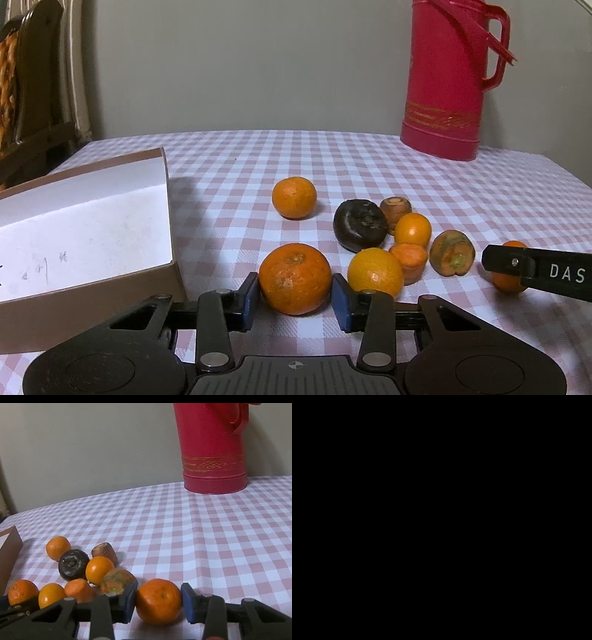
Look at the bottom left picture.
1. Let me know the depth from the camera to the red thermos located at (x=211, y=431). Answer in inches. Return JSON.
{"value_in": 12.9}
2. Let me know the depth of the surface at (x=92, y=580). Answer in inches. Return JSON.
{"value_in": 7.6}
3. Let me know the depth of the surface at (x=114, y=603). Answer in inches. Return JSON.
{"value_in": 3.9}
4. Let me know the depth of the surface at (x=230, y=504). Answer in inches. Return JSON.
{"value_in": 12.8}
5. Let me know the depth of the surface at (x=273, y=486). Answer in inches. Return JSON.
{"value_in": 14.6}
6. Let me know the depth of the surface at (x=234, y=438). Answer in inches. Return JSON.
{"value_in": 13.1}
